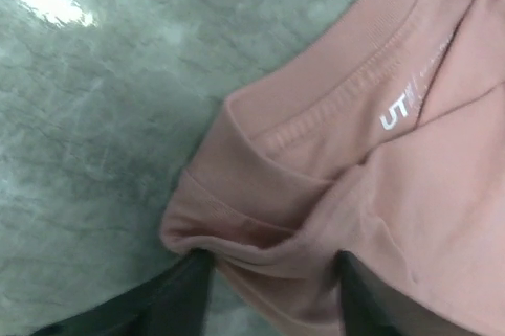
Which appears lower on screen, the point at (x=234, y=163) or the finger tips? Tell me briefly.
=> The finger tips are lower in the 2D image.
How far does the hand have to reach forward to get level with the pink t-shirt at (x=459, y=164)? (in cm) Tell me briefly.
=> The approach depth from the fingertips to the pink t-shirt at (x=459, y=164) is about 5.6 cm.
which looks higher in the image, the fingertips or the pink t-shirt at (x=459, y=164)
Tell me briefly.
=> The pink t-shirt at (x=459, y=164) is higher in the image.
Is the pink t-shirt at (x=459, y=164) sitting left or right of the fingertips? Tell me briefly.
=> To line up with the pink t-shirt at (x=459, y=164), the gripper must shift right.
